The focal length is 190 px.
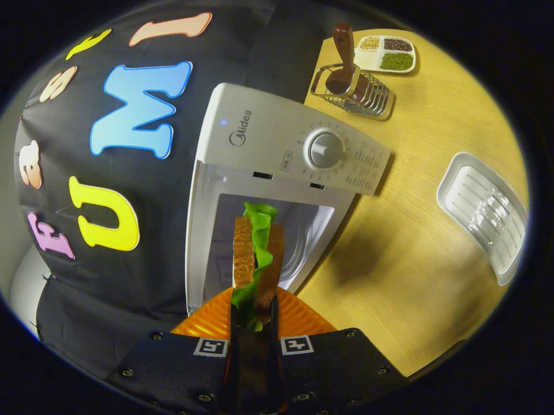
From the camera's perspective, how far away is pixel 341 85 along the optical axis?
21.8cm

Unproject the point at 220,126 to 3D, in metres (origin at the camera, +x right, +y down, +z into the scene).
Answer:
(-0.040, -0.068, 0.119)

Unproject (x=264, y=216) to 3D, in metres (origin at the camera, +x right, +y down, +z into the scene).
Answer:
(-0.009, 0.007, 0.133)

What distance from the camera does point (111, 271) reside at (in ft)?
1.615

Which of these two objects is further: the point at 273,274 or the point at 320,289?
the point at 320,289

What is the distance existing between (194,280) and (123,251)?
20.06 inches

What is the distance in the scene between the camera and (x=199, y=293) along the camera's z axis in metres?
0.247

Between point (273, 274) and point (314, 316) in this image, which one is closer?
point (314, 316)

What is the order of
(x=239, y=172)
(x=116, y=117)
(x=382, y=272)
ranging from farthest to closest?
(x=116, y=117) > (x=382, y=272) > (x=239, y=172)

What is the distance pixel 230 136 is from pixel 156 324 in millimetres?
973

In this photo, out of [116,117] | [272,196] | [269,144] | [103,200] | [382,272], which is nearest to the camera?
[269,144]

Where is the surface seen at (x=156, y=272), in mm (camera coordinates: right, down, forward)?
(-454, 286, 556)

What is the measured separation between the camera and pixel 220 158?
133 millimetres

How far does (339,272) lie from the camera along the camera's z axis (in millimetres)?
307

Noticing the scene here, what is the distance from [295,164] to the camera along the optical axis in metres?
0.158

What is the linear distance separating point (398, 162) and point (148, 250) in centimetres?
73.1

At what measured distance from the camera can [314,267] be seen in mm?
365

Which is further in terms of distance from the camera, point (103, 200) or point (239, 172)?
point (103, 200)

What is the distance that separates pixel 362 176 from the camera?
20.3cm

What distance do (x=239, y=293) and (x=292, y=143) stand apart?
0.137 meters

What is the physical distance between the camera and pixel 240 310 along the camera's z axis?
0.104 m

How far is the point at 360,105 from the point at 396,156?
0.330ft

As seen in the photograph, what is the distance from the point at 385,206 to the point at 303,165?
16.8cm
